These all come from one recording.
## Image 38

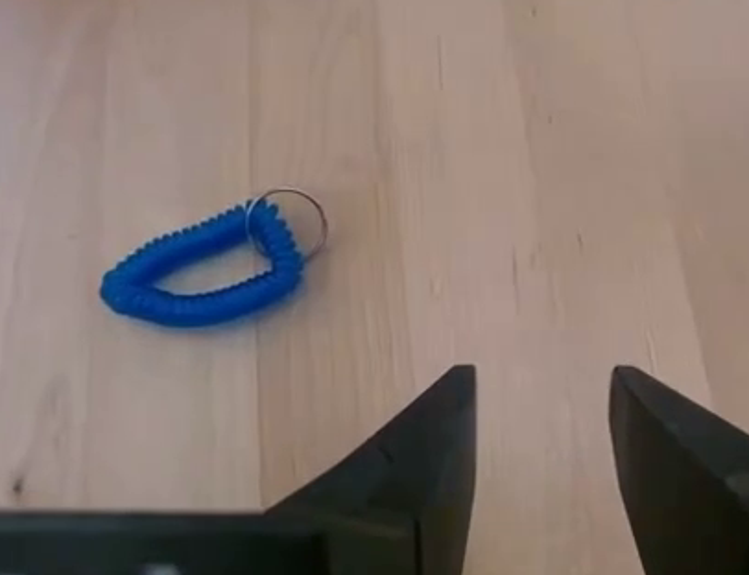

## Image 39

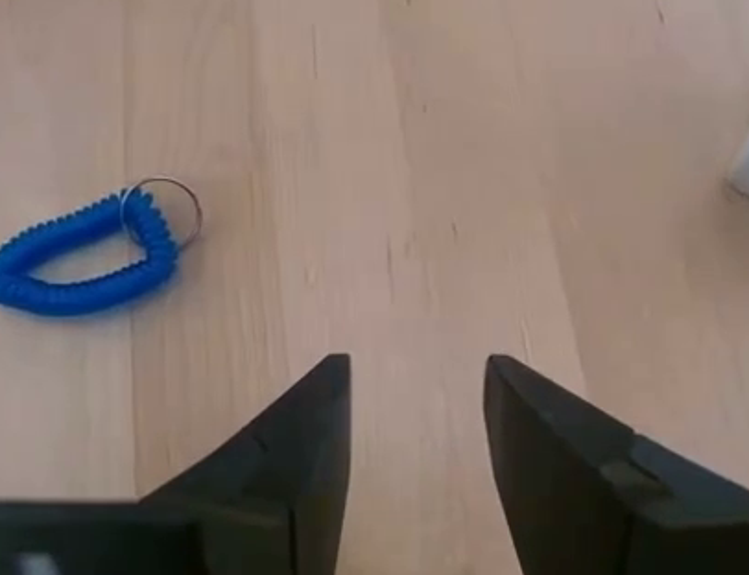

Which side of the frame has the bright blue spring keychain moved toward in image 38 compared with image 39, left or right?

Right.

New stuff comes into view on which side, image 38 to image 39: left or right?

Right.

